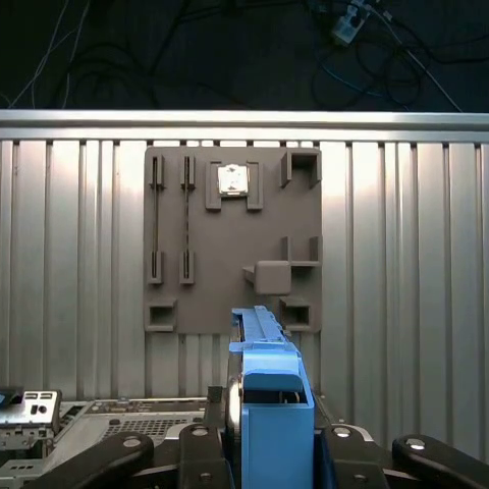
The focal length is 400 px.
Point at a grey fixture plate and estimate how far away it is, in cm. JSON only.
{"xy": [234, 239], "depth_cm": 47.0}
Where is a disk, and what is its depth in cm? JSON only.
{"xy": [269, 409], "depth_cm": 11.2}
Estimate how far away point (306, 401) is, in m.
0.115
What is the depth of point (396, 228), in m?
0.486
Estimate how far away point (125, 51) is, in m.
1.324
